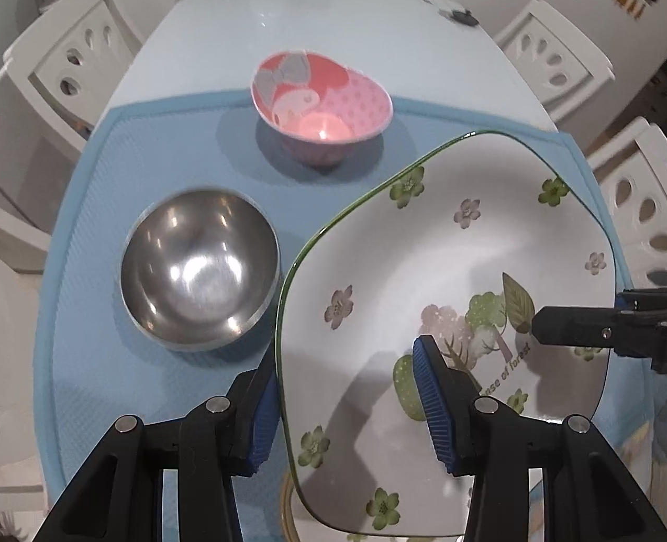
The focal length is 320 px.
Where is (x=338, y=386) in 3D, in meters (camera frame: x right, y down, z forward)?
(0.002, 0.043, 0.115)

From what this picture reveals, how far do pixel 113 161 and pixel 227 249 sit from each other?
194 millimetres

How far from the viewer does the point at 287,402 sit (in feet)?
0.312

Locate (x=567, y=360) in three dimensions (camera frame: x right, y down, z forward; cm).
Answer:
(13.2, 5.3, 14.2)

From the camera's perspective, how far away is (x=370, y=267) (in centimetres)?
11.5

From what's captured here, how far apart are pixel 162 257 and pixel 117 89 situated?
1.070 feet

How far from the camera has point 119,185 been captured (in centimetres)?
26.0

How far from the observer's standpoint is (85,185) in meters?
0.253

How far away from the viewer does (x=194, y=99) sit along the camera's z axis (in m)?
0.307

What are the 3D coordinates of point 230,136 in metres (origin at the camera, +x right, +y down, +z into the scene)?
(-0.108, -0.137, 0.296)

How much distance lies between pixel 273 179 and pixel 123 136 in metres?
0.194

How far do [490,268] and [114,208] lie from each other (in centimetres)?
31.1

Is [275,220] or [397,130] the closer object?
[275,220]

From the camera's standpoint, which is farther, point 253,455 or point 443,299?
point 443,299

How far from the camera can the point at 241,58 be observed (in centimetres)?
36.0

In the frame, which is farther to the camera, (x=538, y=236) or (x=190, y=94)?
(x=190, y=94)

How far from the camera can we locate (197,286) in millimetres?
221

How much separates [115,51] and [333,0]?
0.432 m

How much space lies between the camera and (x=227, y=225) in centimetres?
21.4

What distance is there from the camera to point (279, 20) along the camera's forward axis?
41.8 cm

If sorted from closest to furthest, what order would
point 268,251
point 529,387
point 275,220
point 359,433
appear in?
point 359,433
point 529,387
point 268,251
point 275,220

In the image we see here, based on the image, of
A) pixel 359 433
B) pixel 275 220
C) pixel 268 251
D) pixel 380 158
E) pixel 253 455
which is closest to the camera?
pixel 253 455

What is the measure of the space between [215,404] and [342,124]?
0.302m
